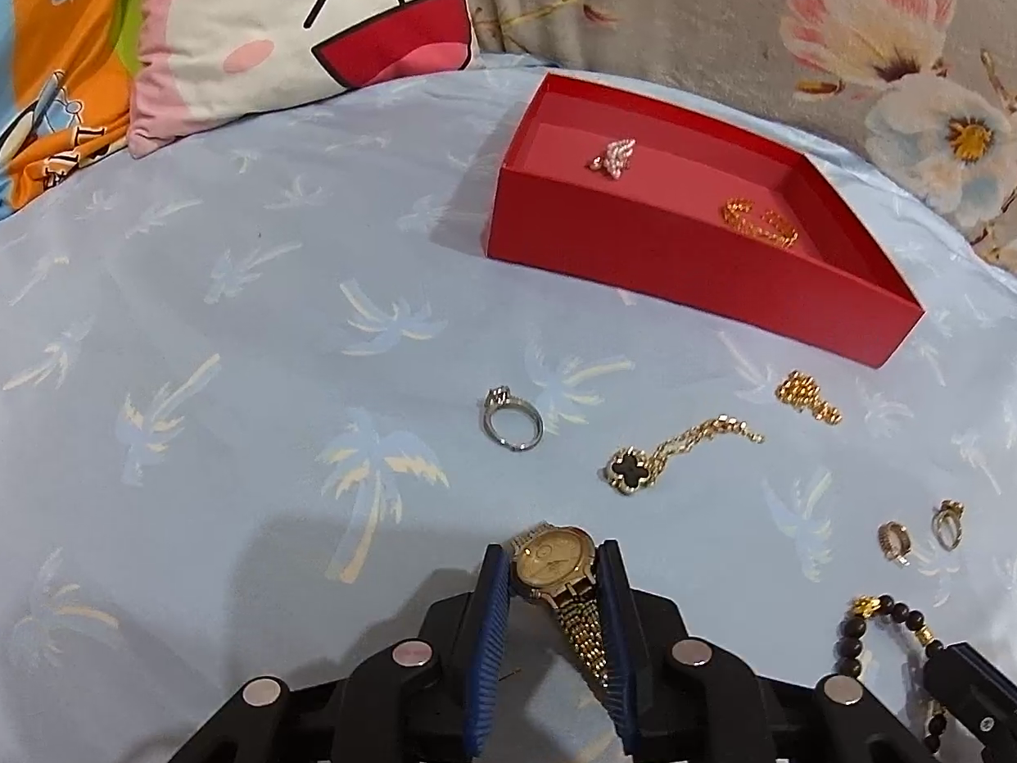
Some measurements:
Operator: Do you think the red box near (680, 268) or the bed near (139, 352) is closer to the camera?
Robot: the bed
Operator: What width must the gripper clear to close on the stone near (513, 419)?
Robot: roughly 0.025 m
